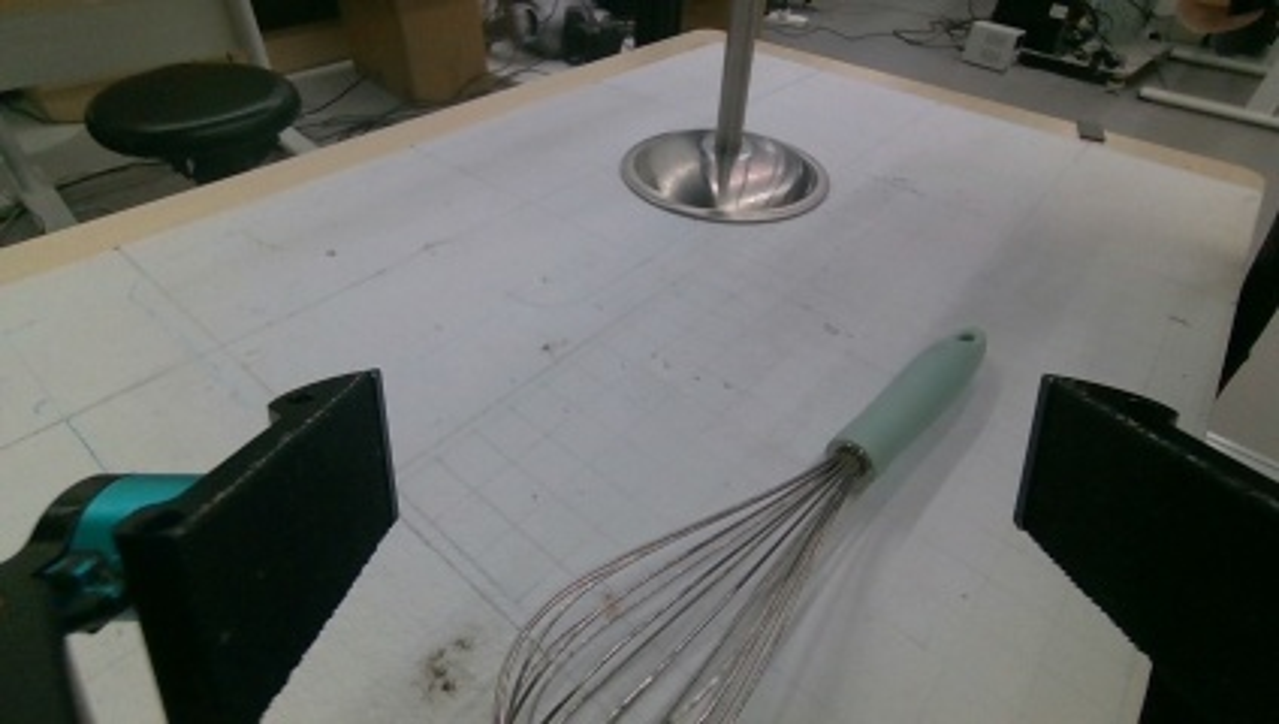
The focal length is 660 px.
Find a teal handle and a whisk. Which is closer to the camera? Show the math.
Teal handle: at (930, 384), depth ~ 28.0 cm
Whisk: at (647, 647), depth ~ 21.2 cm
Comparison: 21.2 < 28.0
Closer to the camera: whisk
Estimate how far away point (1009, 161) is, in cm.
51.4
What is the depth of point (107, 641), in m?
0.207
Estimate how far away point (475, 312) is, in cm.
34.1
